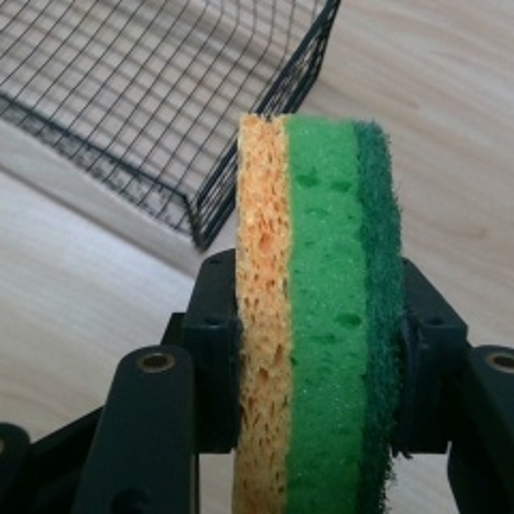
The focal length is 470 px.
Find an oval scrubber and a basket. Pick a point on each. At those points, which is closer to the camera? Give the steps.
Oval scrubber: at (320, 225), depth ≈ 8.0 cm
Basket: at (127, 80), depth ≈ 29.5 cm
Depths: 8.0 < 29.5
Closer to the camera: oval scrubber
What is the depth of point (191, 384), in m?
0.068
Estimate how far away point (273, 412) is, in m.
0.077
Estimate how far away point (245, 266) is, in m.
0.082
